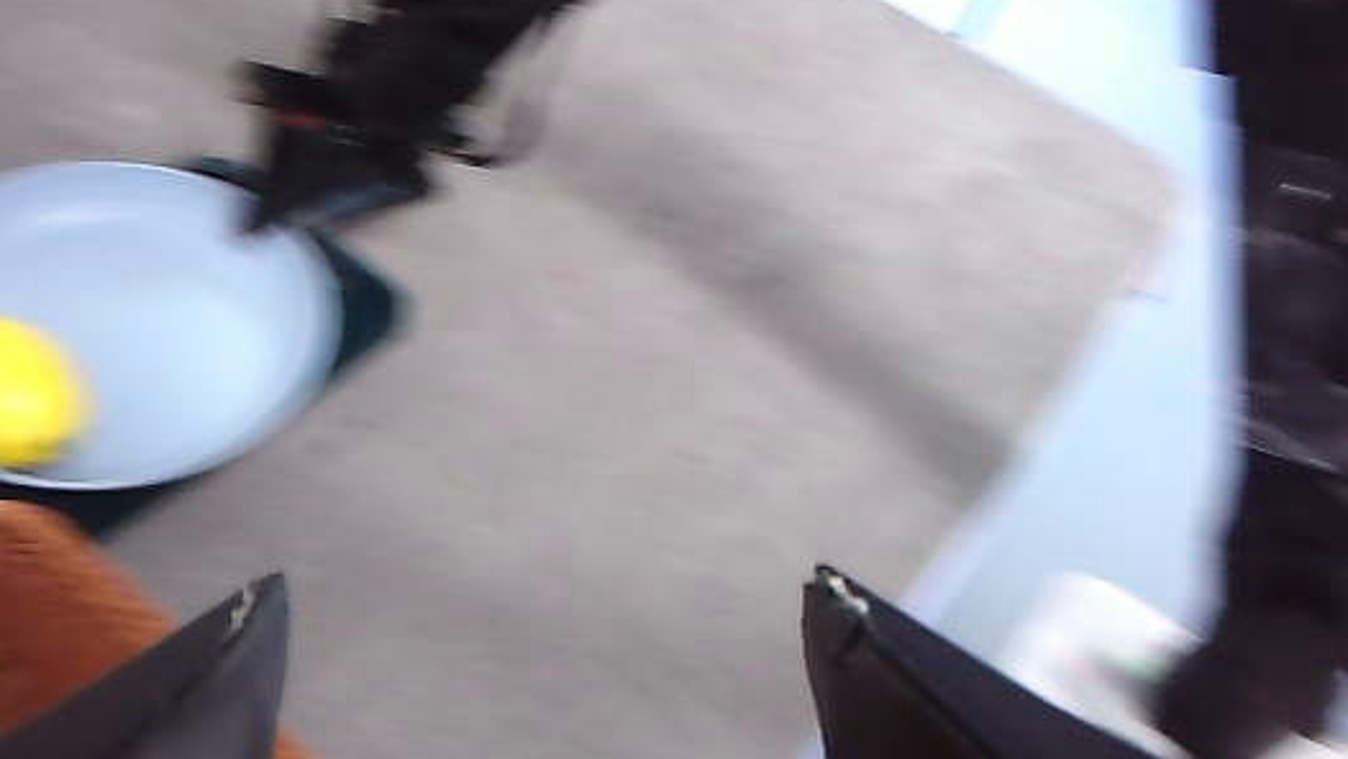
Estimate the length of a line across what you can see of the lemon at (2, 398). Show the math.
Real span ≈ 6.4 cm
Edge pixels: (2, 319), (2, 465)
Span in the image = 465 - 319 = 146 px
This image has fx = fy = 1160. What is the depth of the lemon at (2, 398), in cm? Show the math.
Depth = focal length × real span / span in the image = 1160 × 6.4 / 146 = 50.8 cm
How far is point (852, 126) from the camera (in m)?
0.837
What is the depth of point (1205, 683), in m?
0.540
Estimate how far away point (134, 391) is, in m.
0.560
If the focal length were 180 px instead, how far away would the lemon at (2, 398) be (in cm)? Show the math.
Depth = focal length × real span / span in the image = 180 × 6.4 / 146 = 7.9 cm
